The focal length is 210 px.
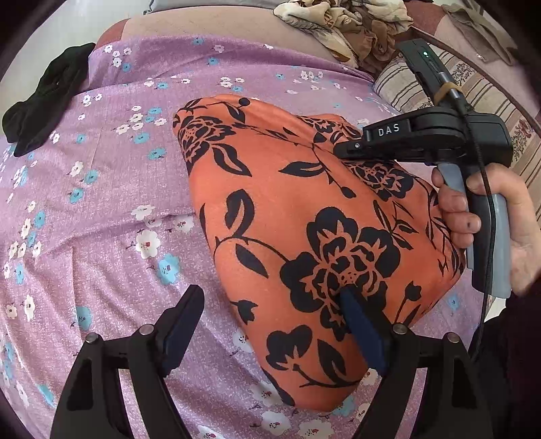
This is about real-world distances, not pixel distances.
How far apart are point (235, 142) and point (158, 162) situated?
0.11 metres

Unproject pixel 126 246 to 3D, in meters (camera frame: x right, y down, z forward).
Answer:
(-0.116, 0.011, 0.138)

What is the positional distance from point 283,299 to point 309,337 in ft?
0.07

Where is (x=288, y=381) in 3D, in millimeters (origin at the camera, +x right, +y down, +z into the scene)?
(9, 71, 81)

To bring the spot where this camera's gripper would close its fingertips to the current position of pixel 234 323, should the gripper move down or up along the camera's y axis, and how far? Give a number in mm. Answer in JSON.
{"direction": "down", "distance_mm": 24}

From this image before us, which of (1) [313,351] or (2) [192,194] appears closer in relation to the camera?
(1) [313,351]

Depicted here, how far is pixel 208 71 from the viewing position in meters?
0.33

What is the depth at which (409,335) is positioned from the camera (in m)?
0.06

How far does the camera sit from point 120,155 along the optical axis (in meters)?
0.19

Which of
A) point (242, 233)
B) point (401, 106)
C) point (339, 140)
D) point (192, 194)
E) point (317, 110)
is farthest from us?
point (401, 106)

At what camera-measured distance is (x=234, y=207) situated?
0.11m

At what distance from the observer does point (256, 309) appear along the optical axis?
9.3cm

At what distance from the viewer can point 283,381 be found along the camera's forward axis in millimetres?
81

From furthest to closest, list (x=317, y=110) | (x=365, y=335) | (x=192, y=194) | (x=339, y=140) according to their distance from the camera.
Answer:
(x=317, y=110), (x=339, y=140), (x=192, y=194), (x=365, y=335)

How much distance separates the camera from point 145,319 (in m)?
0.11

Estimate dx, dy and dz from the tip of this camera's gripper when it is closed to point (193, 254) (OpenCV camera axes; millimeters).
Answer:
(-56, -19, 16)

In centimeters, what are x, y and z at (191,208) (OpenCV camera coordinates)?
(-6.5, -2.0, 16.2)

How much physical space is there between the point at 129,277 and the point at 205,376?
8.9 cm

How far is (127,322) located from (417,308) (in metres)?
0.19

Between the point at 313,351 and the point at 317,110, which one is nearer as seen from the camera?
the point at 313,351

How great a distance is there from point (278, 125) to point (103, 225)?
190 mm

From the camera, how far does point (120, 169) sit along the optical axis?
17.6 cm

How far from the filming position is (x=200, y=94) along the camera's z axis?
280 millimetres

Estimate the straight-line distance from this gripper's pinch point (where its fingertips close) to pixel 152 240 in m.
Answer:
0.10

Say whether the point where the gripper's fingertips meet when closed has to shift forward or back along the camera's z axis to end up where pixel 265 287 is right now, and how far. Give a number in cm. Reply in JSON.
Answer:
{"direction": "back", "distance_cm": 3.6}

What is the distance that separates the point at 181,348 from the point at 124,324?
7.3 centimetres
